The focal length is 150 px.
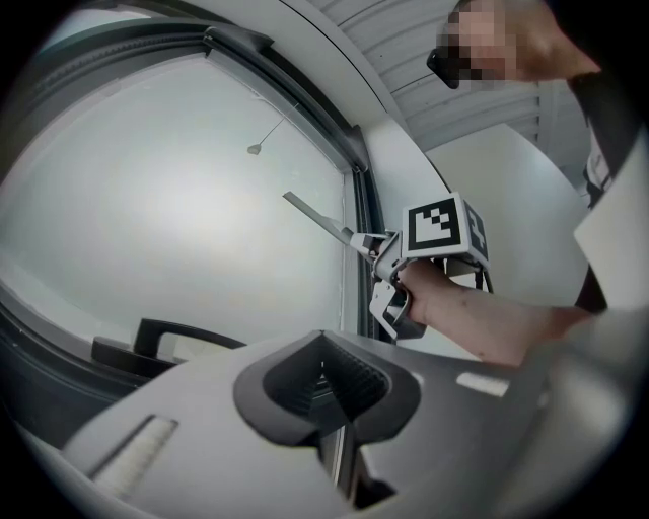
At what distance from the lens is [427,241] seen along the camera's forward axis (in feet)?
0.414

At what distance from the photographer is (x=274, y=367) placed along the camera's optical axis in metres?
0.060

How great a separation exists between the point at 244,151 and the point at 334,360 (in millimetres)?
396

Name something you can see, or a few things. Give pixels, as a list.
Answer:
- squeegee [316,217]

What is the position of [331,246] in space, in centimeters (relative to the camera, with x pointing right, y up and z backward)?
(2.1, 3.7, -42.0)

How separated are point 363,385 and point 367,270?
345 mm

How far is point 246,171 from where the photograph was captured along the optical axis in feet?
0.875

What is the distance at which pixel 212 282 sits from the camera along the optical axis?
18.1 centimetres

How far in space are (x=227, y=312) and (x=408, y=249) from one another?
23.6cm

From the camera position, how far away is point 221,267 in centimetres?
19.6

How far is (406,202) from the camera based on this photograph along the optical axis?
0.466 meters

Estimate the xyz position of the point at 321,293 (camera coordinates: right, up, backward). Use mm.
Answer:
(-3, -76, -344)

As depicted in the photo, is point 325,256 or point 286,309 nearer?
point 286,309

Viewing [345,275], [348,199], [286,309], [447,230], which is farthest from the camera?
[348,199]

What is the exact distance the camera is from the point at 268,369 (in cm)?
5.8

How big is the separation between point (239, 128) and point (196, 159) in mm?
166

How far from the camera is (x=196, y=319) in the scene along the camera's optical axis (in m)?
0.152

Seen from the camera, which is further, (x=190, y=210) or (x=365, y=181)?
(x=365, y=181)
